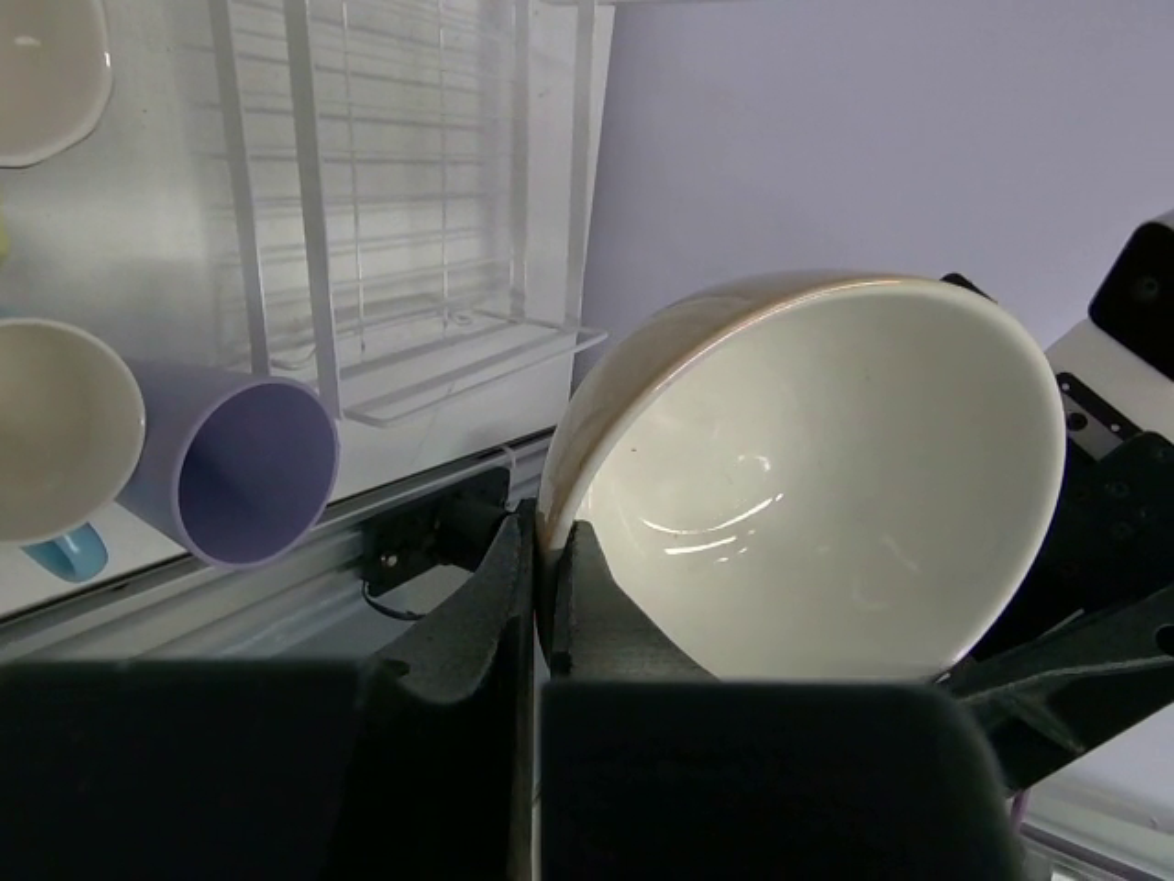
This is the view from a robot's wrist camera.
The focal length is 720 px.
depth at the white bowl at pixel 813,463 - 7 inches
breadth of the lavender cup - 3 inches
